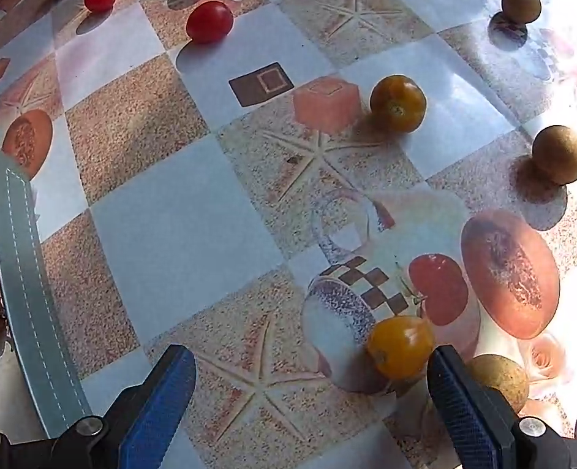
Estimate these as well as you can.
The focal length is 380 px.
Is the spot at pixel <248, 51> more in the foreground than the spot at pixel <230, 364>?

no

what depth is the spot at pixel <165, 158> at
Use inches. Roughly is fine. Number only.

6

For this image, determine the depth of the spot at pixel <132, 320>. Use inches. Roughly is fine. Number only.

5

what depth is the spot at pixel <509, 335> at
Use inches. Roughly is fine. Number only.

5

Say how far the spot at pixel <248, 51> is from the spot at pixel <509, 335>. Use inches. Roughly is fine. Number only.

7

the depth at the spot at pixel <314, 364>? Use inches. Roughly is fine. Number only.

5

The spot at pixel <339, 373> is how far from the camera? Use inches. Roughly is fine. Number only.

5

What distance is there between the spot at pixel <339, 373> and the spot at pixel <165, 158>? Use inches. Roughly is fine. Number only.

4

